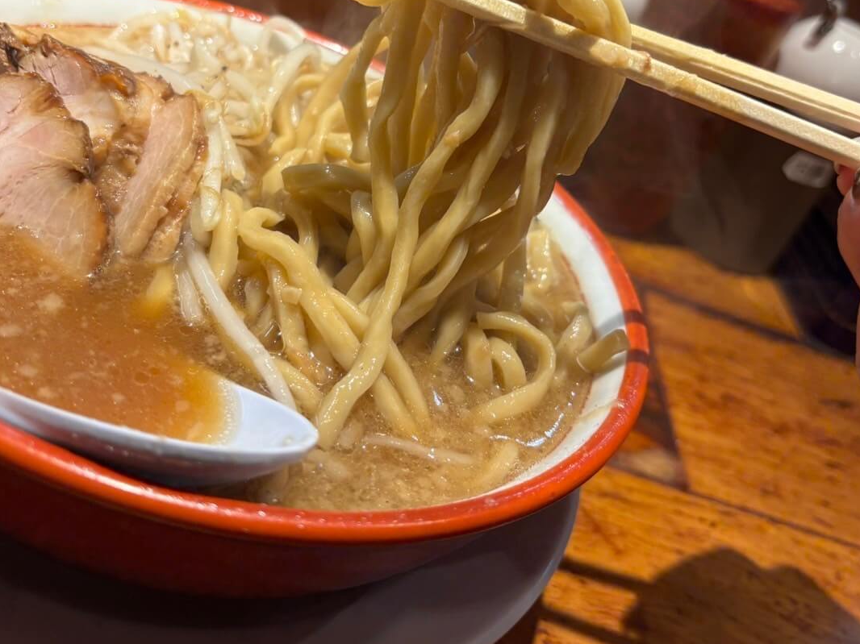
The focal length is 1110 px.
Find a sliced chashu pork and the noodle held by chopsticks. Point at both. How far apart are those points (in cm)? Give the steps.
Sliced chashu pork: at (125, 139), depth ≈ 30.1 cm
Noodle held by chopsticks: at (399, 182), depth ≈ 30.5 cm
Difference across the image ≈ 7.5 cm
Depth difference = 30.5 - 30.1 = 0.4 cm
Straight-line distance = √(difference across the image² + depth difference²) = √(7.5² + 0.4²) = 7.5 cm
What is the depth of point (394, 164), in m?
0.31
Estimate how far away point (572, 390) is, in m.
0.31
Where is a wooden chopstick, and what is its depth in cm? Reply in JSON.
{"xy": [811, 101], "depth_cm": 29.1}
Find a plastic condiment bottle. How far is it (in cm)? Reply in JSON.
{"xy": [712, 13], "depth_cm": 46.6}
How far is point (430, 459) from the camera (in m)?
0.27
